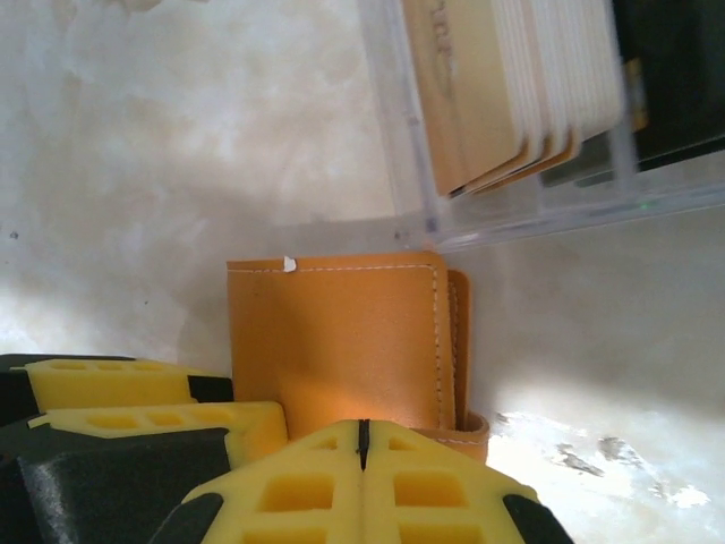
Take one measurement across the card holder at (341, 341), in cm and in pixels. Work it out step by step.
Actual size ≈ 7.5 cm
Edge pixels: (231, 365), (469, 355)
Apparent size = sqrt((469 - 231)^2 + (365 - 355)^2) = 238 px
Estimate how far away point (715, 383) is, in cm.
11.0
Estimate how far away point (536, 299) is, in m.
0.12
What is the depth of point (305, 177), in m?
0.14
